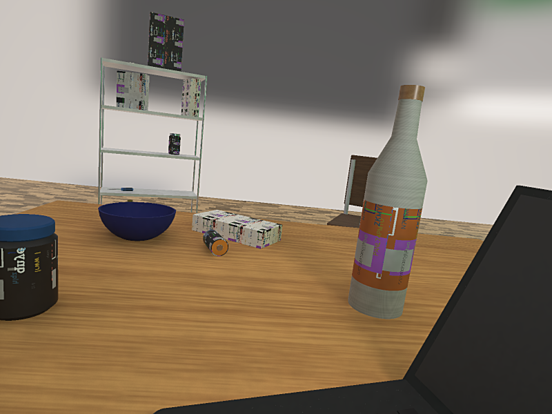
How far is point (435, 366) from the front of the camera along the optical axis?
30.8cm

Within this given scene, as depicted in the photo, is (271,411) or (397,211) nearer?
(271,411)

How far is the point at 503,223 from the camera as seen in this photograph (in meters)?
0.315

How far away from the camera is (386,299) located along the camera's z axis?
46.3cm

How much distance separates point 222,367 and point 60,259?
36.0 cm

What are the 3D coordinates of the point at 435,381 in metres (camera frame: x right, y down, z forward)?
(0.136, 0.149, 0.302)

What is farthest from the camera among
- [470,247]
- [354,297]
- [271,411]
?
[470,247]

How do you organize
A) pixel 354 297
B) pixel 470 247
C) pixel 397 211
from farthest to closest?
pixel 470 247
pixel 354 297
pixel 397 211

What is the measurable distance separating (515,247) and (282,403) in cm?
23.1

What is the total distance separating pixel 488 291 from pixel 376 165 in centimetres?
21.1

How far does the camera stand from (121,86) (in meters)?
1.991

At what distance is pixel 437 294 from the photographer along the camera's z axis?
57.1 cm

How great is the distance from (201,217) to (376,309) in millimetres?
436

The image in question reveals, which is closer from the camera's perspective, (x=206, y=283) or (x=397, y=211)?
(x=397, y=211)

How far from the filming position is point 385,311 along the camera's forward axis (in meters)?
0.466

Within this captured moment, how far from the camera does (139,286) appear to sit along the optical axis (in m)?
0.484

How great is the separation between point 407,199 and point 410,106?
0.382 feet

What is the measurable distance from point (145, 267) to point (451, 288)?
1.677 ft

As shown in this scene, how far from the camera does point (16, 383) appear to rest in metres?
0.285

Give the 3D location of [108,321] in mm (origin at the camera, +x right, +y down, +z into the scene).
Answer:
(-185, 126, 390)

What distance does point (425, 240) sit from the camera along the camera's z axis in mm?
938

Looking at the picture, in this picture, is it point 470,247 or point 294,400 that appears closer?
point 294,400

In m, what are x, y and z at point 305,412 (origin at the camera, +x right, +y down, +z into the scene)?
(0.023, 0.159, 0.273)
